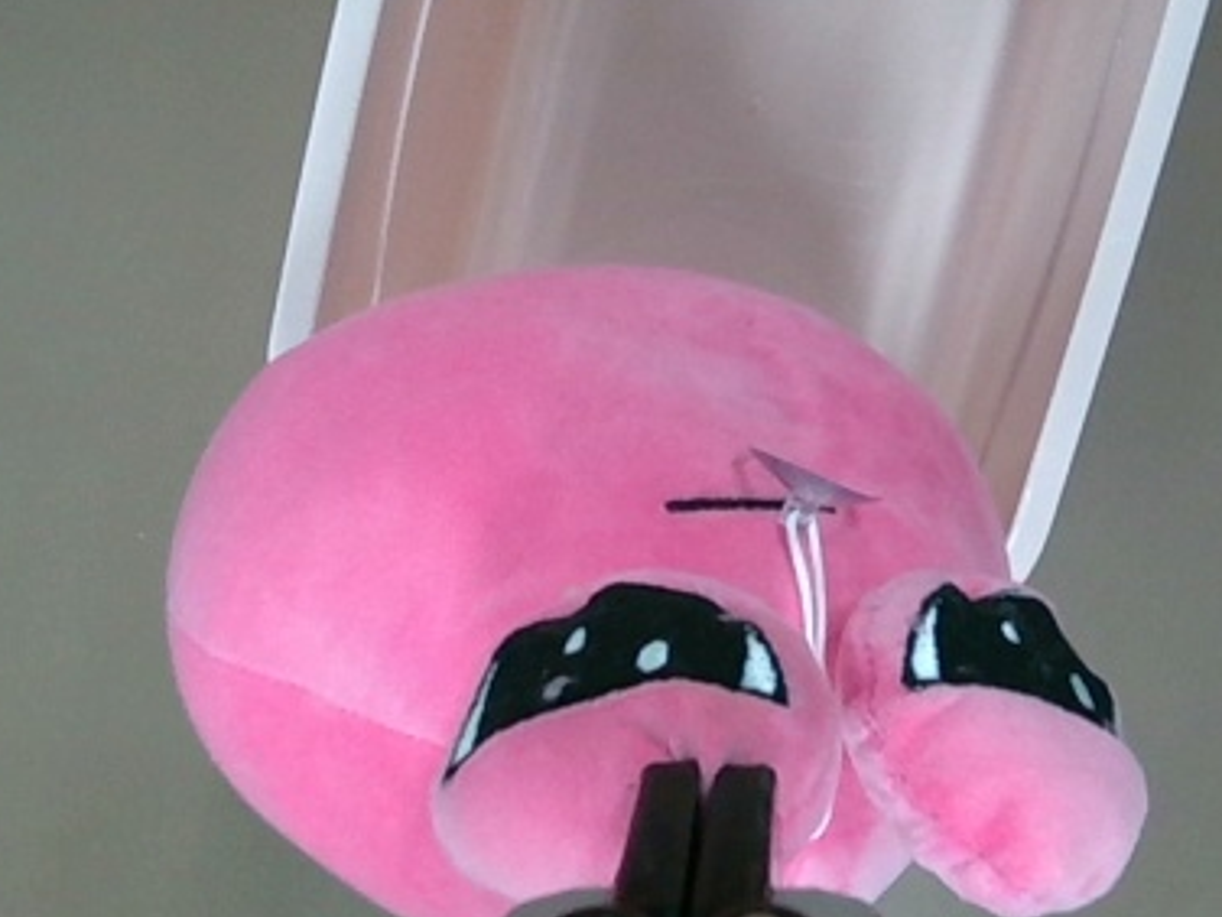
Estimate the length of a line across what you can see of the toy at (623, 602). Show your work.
True size ≈ 14.0 cm
Edges: (170, 629), (1004, 580)
Apparent size = √((1004 − 170)² + (629 − 580)²) = 835 px
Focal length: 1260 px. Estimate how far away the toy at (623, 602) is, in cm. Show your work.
Distance = focal length × true size ÷ apparent size = 1260 × 14.0 ÷ 835 = 21.1 cm
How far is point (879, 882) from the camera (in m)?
0.18
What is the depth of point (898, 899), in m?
0.54
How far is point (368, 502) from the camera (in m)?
0.21
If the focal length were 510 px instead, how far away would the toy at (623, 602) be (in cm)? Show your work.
Distance = focal length × true size ÷ apparent size = 510 × 14.0 ÷ 835 = 8.6 cm
